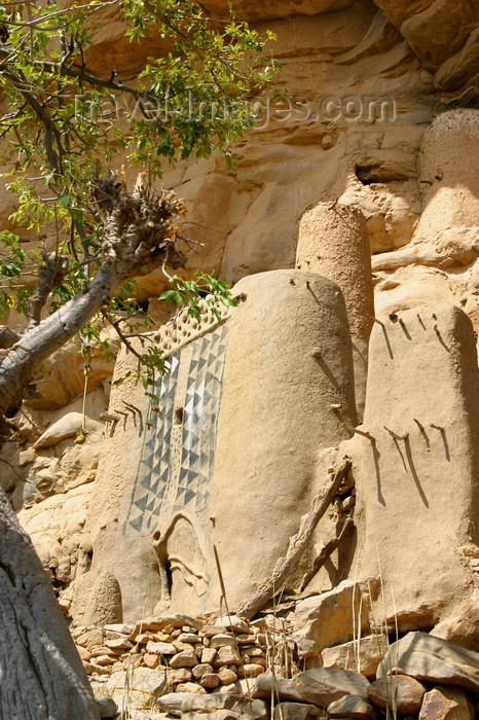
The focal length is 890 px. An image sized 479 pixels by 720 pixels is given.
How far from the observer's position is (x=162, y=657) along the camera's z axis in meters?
6.32

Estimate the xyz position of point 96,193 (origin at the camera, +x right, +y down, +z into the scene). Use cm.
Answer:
(-119, -138, 743)

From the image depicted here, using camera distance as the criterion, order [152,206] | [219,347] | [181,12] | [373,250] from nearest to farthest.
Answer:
[152,206]
[181,12]
[219,347]
[373,250]

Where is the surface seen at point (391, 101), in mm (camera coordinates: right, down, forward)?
(2808, -4787, 16547)

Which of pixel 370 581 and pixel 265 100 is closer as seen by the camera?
pixel 370 581

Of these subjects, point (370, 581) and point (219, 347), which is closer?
point (370, 581)

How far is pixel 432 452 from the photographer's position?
7.44 m

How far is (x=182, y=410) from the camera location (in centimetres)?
1094

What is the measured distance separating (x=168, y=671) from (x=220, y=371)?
15.4ft

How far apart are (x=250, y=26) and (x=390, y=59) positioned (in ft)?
9.12

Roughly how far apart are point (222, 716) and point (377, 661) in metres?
2.03

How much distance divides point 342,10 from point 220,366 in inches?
390

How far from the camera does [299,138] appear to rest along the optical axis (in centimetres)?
1698

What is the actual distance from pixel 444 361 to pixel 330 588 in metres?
2.27

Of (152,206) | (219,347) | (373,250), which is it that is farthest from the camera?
(373,250)

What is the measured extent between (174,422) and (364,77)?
8985 mm

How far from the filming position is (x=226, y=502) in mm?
9062

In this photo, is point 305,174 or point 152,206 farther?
point 305,174

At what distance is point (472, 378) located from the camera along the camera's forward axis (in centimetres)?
785

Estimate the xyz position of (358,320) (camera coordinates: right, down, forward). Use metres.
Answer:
(1.53, -0.51, 11.55)

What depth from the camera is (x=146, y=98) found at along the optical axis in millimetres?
8906

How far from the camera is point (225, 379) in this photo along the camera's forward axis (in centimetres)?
1016

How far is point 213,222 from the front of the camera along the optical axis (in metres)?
16.7
